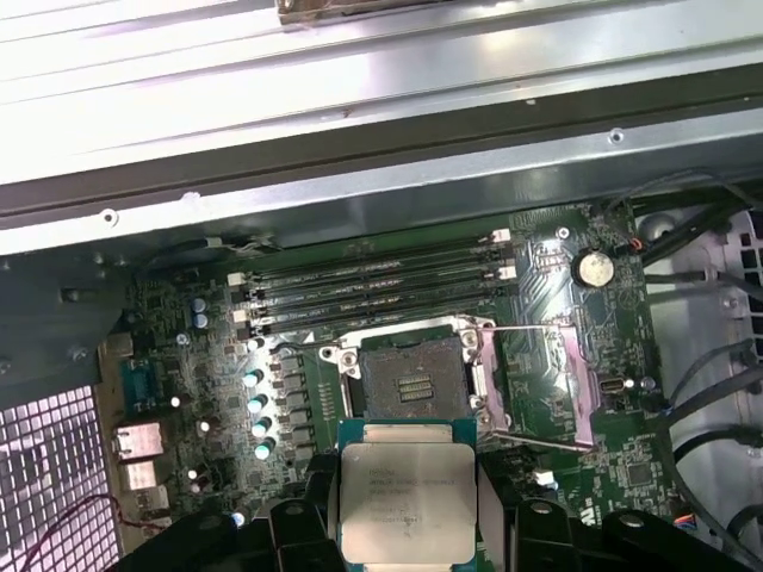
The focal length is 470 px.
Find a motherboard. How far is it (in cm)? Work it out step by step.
Location: (507, 321)
Opposite edges: (125, 408), (657, 357)
Span in pixels = √((657 - 125)² + (408 - 357)²) = 534 px
Actual span ≈ 30.4 cm
Depth = focal length × actual span / span in pixels = 470 × 30.4 / 534 = 26.8 cm
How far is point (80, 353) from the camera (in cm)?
20.8
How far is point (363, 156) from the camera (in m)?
0.125
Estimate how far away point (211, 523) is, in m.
0.099
